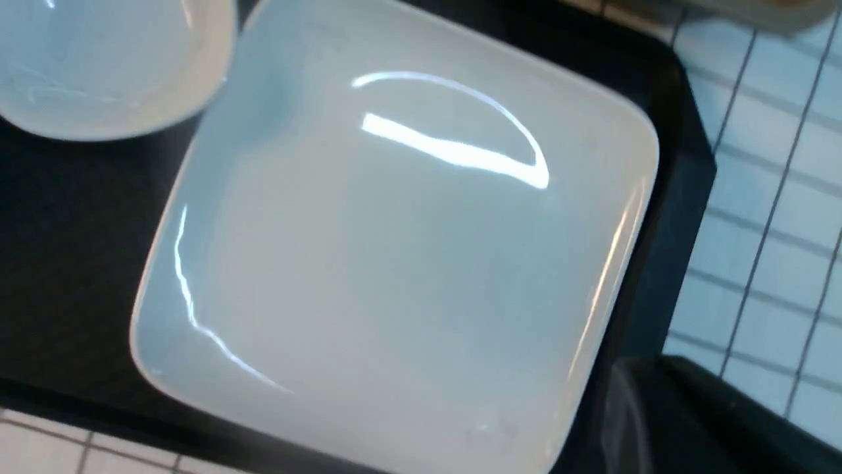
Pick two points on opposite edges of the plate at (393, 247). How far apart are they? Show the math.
Real size ≈ 24.2 cm
Edges: (183, 164), (609, 317)
Size in pixels = √((609 - 183)² + (317 - 164)²) = 453 px
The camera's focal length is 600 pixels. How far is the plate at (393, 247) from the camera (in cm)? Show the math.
Depth = focal length × real size / size in pixels = 600 × 24.2 / 453 = 32.1 cm
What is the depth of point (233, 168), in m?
0.320
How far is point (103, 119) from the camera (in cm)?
30.5
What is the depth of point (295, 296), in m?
0.322
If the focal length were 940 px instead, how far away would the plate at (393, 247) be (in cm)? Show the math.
Depth = focal length × real size / size in pixels = 940 × 24.2 / 453 = 50.2 cm
